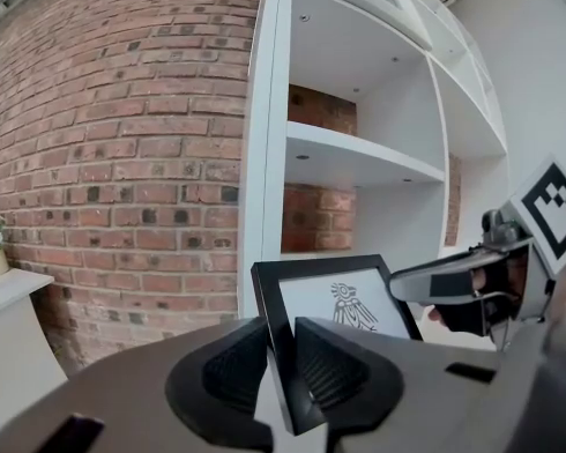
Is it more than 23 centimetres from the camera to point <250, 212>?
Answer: no
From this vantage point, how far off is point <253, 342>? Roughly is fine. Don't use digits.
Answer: eight centimetres
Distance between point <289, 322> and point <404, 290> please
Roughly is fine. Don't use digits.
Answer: eleven centimetres
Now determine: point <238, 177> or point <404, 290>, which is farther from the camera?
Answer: point <238, 177>
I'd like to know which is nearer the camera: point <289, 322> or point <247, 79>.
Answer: point <289, 322>
